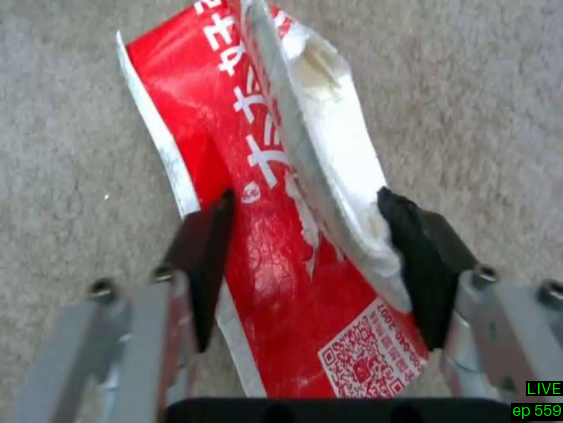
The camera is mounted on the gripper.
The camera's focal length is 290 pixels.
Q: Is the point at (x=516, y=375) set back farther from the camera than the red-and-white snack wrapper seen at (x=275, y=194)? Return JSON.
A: {"result": false}
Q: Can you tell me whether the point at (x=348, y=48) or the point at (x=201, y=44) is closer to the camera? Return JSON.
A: {"result": "point at (x=201, y=44)"}
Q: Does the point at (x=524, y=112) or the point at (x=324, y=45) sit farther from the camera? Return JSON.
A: {"result": "point at (x=524, y=112)"}
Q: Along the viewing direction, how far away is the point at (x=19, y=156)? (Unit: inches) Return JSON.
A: {"result_in": 5.4}
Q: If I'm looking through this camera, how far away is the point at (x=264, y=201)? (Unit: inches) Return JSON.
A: {"result_in": 5.0}
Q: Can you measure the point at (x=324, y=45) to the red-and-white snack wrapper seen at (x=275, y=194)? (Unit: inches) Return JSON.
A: {"result_in": 2.2}
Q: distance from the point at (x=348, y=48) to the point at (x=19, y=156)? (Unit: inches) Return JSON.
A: {"result_in": 6.6}
